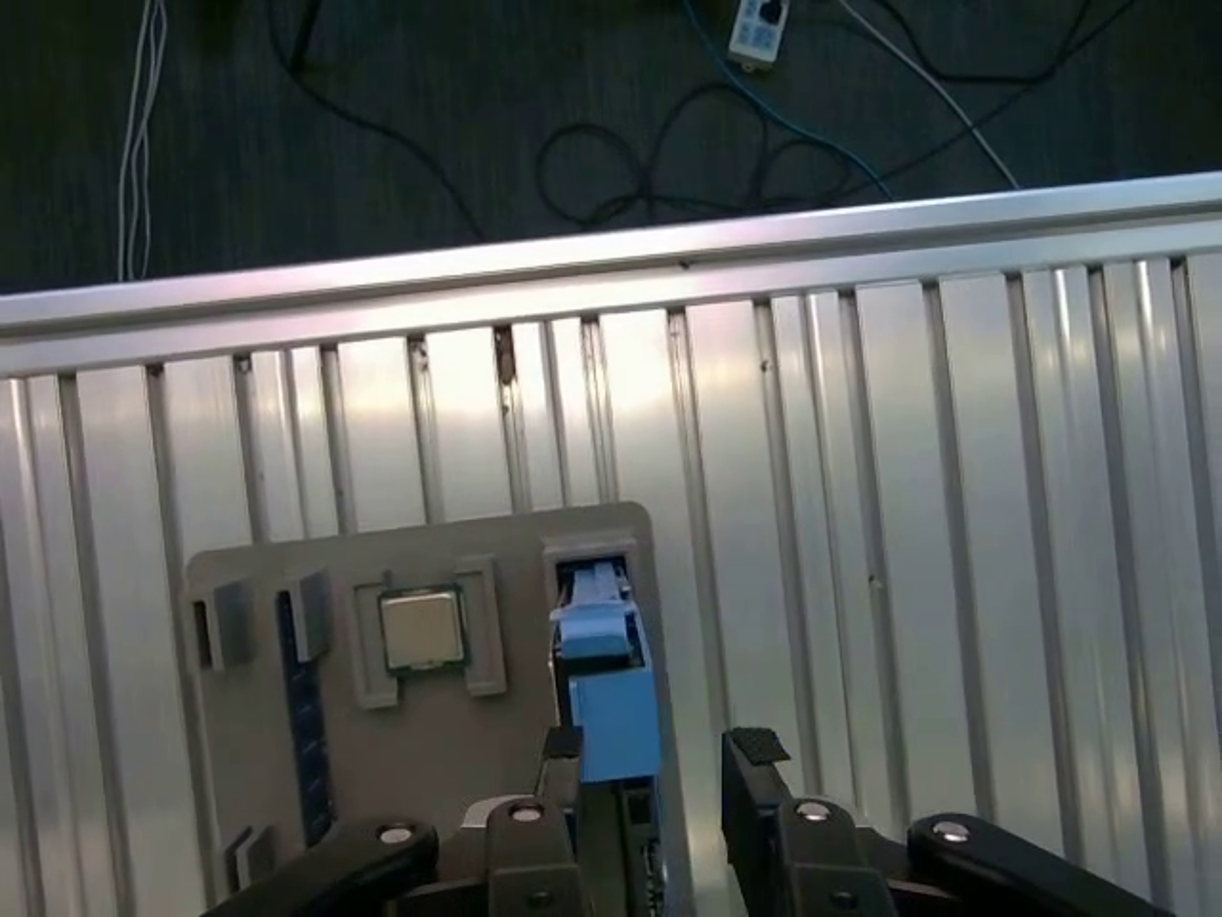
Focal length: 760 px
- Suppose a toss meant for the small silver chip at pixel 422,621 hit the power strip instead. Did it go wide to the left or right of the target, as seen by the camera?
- Right.
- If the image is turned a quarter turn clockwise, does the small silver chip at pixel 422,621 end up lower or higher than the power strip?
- Higher.
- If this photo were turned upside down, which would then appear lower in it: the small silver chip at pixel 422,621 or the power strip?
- The power strip.
